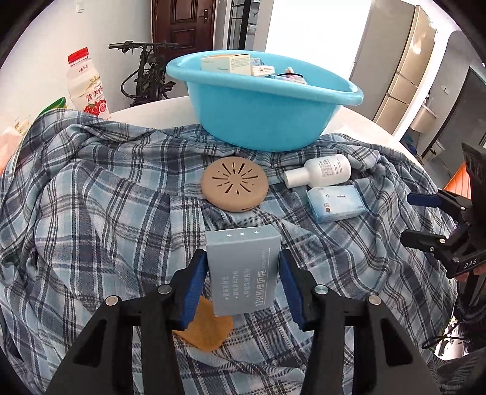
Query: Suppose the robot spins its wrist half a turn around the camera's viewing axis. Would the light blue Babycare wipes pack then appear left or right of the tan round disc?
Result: Left
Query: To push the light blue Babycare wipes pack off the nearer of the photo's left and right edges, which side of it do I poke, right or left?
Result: Left
